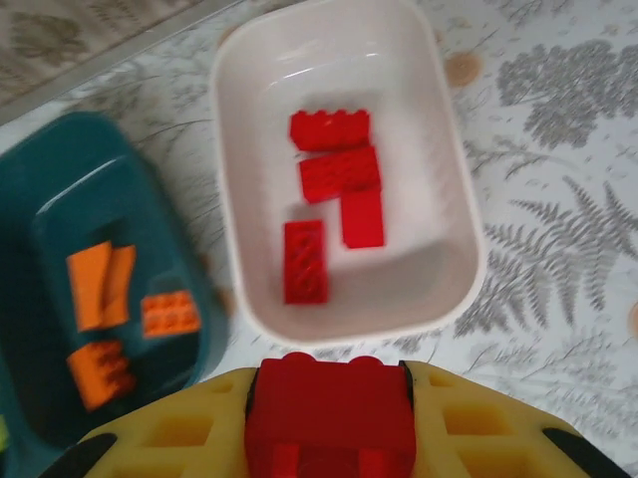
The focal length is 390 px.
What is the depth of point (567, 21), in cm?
31.1
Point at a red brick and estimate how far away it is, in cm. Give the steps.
Position in the image: (331, 412)
Edges: (246, 415), (413, 415)
Span in the image = 413 - 246 = 167 px
Actual span ≈ 2.9 cm
Distance = focal length * actual span / span in the image = 390 * 2.9 / 167 = 6.8 cm
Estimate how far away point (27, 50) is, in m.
0.385
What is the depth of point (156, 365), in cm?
32.9
